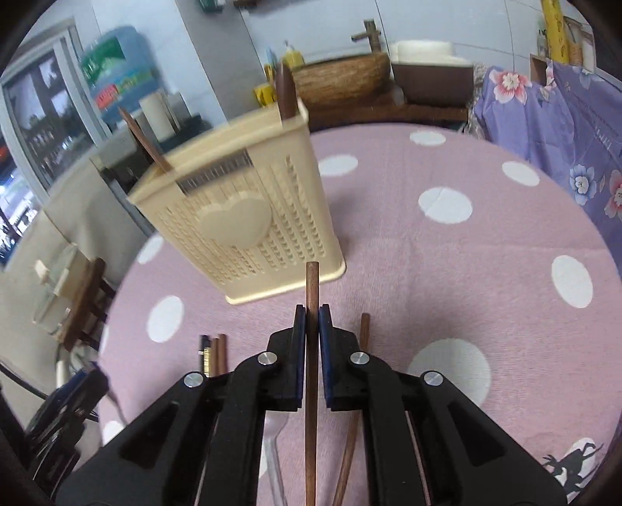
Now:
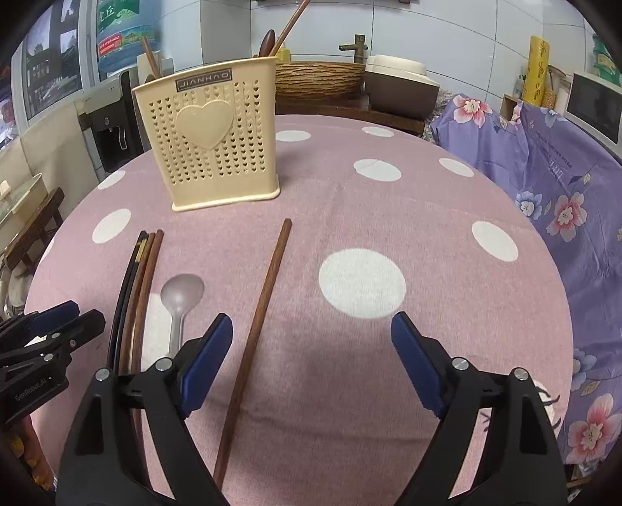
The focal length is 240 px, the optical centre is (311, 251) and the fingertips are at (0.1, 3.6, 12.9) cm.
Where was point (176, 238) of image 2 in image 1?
[243, 343]
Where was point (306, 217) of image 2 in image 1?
[383, 303]
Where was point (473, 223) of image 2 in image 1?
[552, 263]
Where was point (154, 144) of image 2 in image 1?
[184, 252]
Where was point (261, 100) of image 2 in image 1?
[300, 180]
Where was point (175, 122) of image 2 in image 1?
[198, 228]
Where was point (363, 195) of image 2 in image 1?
[440, 253]
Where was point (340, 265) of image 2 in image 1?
[427, 367]
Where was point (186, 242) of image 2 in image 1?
[256, 349]
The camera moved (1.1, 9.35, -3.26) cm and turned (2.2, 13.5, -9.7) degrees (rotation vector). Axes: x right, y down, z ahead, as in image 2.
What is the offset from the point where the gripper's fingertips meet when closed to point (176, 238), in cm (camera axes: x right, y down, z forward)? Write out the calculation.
Same point in image 1: (243, 343)
Lens distortion: too large to triangulate
Depth by eye ≈ 21.8 cm
Right of the camera ≈ -13.9 cm
Down from the camera ≈ -1.4 cm
Offset = (right, down, depth) - fingertips = (-13.9, -1.4, 21.8) - (0.1, 3.6, 12.9) = (-14.0, -5.0, 8.9) cm
Is that point where the fingertips would close? no
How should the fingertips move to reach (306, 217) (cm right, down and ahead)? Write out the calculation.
Same point in image 1: (383, 303)
Lens distortion: small
Corrected for the turn = (383, 303) rotated by (-2.2, -13.5, 9.7) degrees = (315, 317)
Shift in y = 317 - 217 = 100 px
Pixels from centre = 317 - 251 = 66 px
Depth = (focal length × move down - pixels from centre × move ahead) / shift = (240 × 9.35 - 66 × (-3.26)) / 100 = (2244 - (-215.16)) / 100 = 2459.16 / 100 = 24.6 cm
Right of the camera = (x - centre x) × depth / focal length = (306 - 311) × 24.6 / 240 = -0.5 cm
Down from the camera = (y - centre y) × depth / focal length = (217 - 251) × 24.6 / 240 = -3.5 cm
Offset = (right, down, depth) - fingertips = (-0.5, -3.5, 24.6) - (0.1, 3.6, 12.9) = (-0.6, -7.1, 11.7) cm
Is that point where the fingertips would close? no
